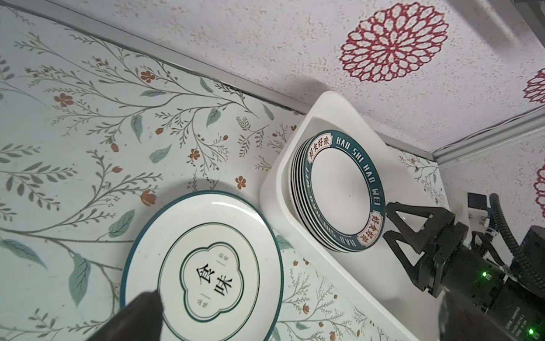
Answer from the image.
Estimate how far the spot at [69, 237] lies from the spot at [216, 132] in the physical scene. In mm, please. They're about 189mm apart.
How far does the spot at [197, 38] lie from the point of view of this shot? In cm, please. 41.1cm, roughly.
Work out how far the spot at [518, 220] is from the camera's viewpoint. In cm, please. Close to 65.6cm.
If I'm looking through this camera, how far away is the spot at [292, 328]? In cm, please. Its depth is about 38.7cm.
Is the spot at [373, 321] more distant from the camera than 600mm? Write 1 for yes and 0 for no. 0
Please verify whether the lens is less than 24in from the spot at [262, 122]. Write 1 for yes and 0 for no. 1
